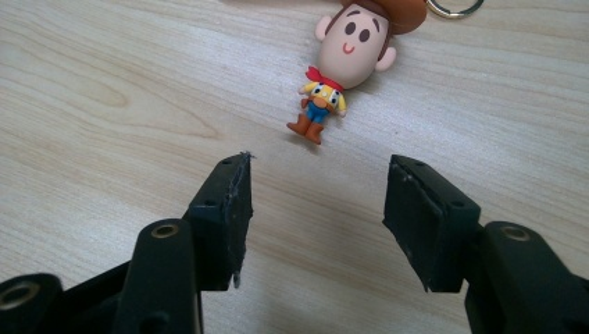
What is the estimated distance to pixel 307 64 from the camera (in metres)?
0.142

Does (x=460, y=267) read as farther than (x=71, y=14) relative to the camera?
No

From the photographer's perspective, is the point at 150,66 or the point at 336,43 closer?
the point at 336,43

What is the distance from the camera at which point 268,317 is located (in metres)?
0.123

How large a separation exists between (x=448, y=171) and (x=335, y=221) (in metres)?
0.053

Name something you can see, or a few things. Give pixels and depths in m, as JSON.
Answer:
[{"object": "cowboy keychain", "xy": [338, 66], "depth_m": 0.122}]

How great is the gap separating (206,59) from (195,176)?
0.057m

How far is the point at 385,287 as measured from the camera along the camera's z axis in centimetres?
12.3

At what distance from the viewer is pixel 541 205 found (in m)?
0.126

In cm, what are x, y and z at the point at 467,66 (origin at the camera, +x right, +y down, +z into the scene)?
(8.0, -4.6, 13.8)

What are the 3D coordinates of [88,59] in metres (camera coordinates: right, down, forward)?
(-0.102, -0.053, 0.148)

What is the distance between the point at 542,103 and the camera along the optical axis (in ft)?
0.438

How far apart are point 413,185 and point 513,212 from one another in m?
0.076

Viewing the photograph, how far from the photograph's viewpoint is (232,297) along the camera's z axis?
0.125 meters

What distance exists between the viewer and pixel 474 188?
128 millimetres

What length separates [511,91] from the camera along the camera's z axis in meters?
0.135

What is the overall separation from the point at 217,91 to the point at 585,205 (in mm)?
166

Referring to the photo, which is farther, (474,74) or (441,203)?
(474,74)
